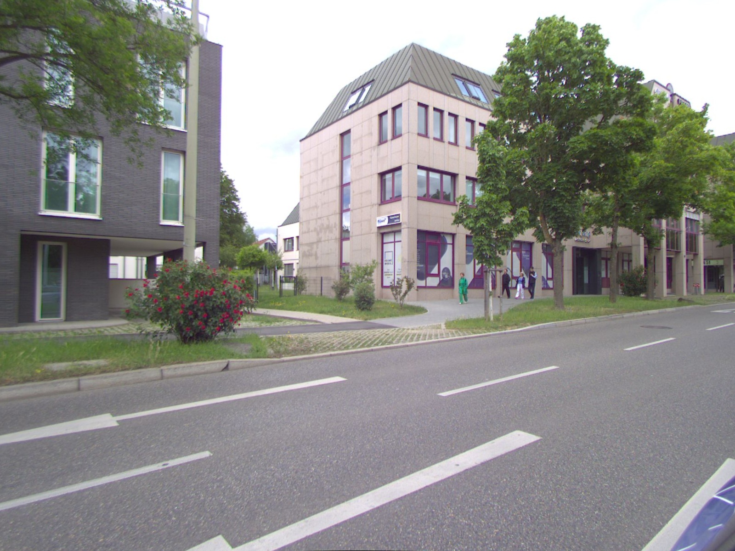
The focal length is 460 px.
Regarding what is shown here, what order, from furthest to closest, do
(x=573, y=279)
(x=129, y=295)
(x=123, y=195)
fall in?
(x=573, y=279)
(x=123, y=195)
(x=129, y=295)

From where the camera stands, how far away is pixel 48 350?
708 centimetres

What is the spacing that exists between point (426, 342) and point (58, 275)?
13599mm

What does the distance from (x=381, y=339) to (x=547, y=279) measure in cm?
2403

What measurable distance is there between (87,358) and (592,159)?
17.8 m

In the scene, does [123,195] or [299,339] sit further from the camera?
[123,195]

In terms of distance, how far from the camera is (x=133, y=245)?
20198 mm

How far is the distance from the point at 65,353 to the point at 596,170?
20.0 metres

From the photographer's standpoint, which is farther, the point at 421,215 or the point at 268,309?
the point at 421,215

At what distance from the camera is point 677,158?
21.5 meters

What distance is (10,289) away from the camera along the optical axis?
1379 centimetres

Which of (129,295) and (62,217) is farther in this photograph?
(62,217)

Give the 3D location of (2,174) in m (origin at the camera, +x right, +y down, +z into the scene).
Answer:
(-11.12, -2.97, 13.71)

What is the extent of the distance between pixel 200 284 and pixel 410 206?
1633 cm

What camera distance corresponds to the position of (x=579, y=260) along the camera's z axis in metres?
35.7

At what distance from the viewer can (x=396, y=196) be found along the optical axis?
24.7 meters

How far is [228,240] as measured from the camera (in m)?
57.1

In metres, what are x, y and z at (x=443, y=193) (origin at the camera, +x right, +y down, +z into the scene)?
(4.23, -4.41, 25.29)

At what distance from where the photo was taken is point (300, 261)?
108ft

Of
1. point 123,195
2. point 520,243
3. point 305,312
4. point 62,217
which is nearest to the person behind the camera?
point 62,217

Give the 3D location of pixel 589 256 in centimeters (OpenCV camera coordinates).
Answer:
(1679, -138, 3472)

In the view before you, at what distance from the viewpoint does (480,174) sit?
14947mm

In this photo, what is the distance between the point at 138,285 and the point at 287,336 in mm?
3352
